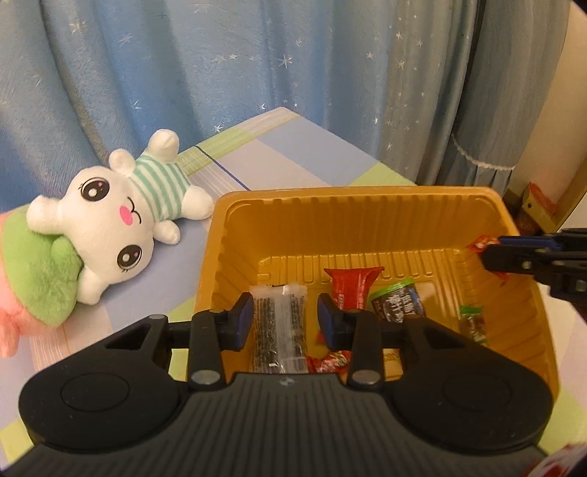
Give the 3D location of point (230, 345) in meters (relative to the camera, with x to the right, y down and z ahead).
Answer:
(-0.021, 0.043, 0.097)

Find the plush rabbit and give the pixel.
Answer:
(121, 235)

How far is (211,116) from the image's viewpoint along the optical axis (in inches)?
17.83

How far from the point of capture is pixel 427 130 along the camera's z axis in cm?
99.2

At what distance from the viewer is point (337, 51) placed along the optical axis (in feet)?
1.853

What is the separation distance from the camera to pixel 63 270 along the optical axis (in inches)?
7.80

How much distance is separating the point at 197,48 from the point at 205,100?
0.320 ft

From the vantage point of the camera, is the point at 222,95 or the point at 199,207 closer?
the point at 199,207

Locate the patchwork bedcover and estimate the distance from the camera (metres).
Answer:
(294, 147), 0.384 metres

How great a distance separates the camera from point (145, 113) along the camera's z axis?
1.394 ft

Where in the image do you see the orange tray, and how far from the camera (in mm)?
(367, 206), 228 mm

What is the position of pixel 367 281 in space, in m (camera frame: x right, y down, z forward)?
(0.065, 0.039, 0.210)

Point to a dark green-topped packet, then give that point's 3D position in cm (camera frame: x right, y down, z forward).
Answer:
(398, 301), at (9.2, 5.7, 20.7)

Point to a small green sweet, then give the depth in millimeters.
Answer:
[473, 323], 192 millimeters

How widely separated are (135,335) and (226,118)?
1.508 feet

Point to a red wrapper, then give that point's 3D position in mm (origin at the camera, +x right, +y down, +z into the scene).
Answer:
(352, 286), at (52, 43, 208)

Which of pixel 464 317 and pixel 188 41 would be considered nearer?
pixel 464 317

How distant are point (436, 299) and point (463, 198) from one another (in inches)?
3.88

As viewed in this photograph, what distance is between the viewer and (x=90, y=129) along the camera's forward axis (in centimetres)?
32.3

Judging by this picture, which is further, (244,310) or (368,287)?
(368,287)

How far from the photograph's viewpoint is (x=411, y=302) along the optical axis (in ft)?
0.675

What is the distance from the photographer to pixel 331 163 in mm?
355

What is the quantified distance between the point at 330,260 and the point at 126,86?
43.3cm
